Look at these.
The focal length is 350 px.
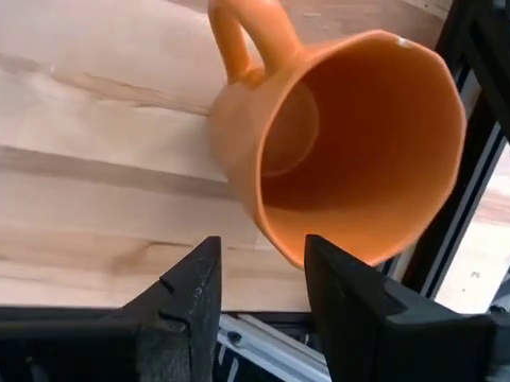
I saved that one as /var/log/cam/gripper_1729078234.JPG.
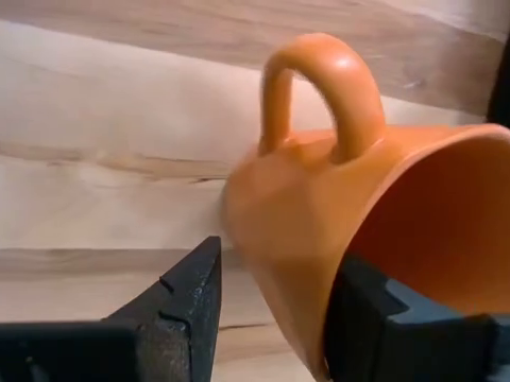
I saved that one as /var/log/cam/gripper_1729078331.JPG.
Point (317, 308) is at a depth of 8.2 centimeters.
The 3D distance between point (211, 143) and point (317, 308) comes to 9.9 centimeters.
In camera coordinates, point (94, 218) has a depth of 14.7 centimeters.
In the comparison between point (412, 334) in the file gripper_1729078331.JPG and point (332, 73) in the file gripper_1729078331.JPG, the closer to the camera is point (412, 334) in the file gripper_1729078331.JPG.
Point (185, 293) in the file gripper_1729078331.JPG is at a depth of 6.6 centimeters.
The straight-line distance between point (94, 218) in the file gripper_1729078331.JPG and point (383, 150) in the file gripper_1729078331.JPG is 12.2 centimeters.
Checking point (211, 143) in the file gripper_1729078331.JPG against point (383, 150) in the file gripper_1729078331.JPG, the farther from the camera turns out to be point (211, 143) in the file gripper_1729078331.JPG.
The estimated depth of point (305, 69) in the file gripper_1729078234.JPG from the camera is 10.5 centimeters.
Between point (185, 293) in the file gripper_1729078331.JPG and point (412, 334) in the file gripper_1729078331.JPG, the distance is 4.0 centimeters.
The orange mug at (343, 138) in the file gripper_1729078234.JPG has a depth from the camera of 19.5 centimeters.
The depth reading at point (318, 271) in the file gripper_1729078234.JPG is 9.1 centimeters.
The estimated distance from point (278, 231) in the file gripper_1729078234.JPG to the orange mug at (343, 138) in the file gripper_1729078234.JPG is 8.4 centimeters.
